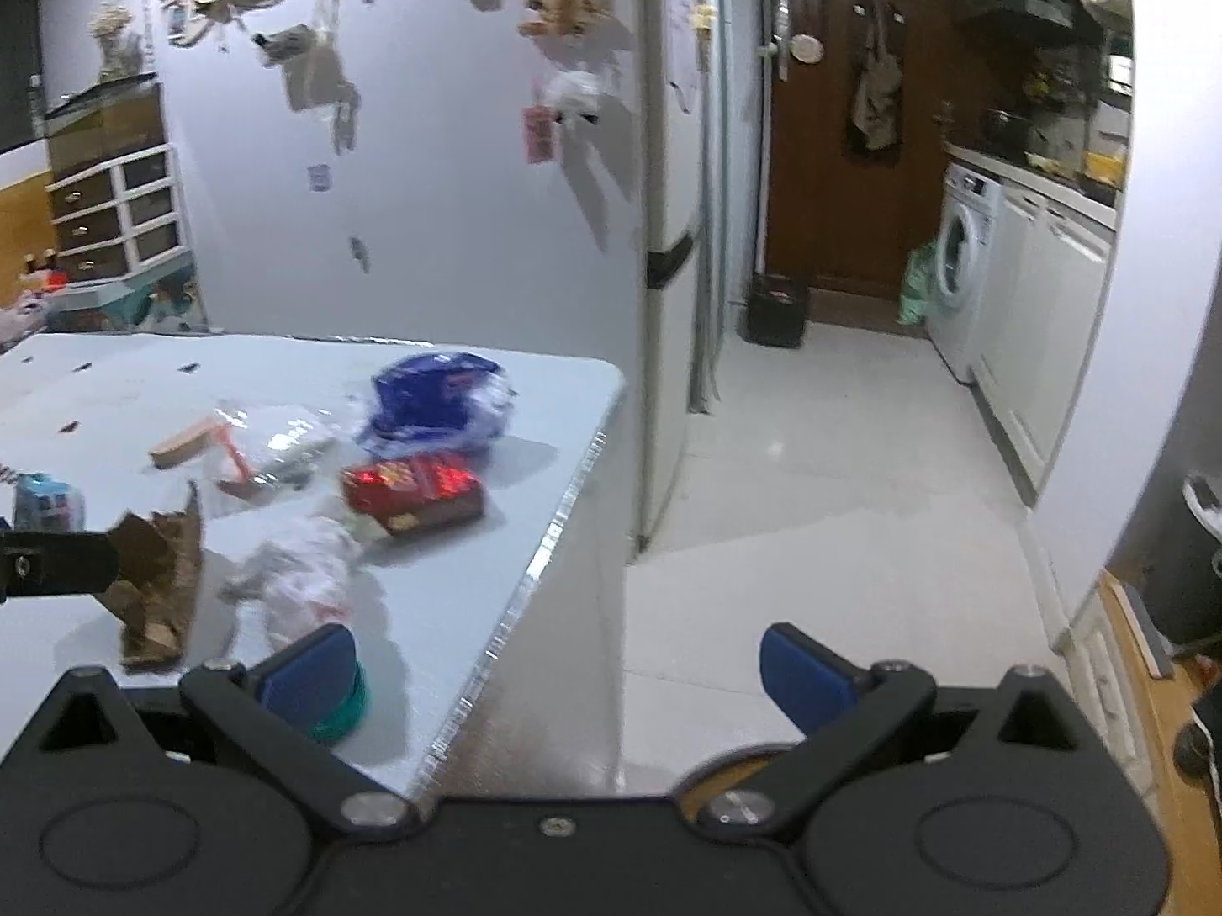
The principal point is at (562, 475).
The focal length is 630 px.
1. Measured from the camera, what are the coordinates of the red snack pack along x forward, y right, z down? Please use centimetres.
(39.2, -8.5, 0.8)
